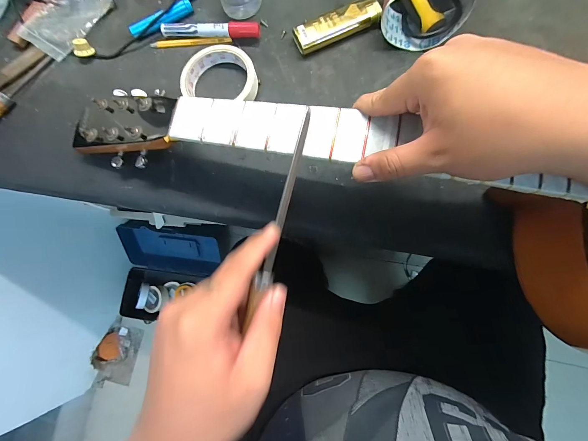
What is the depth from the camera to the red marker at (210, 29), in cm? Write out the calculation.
Opposite edges: (160, 29), (260, 29)
Actual size across the view ≈ 13.0 cm
Apparent size = 260 - 160 = 100 px
Focal length ≈ 270 px
Depth = focal length · actual size / apparent size = 270 · 13.0 / 100 = 35.1 cm
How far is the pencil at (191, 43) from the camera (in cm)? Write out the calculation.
Opposite edges: (149, 45), (231, 39)
Actual size across the view ≈ 11.0 cm
Apparent size = √((231 - 149)² + (45 - 39)²) = 82 px
Depth = focal length · actual size / apparent size = 270 · 11.0 / 82 = 36.2 cm
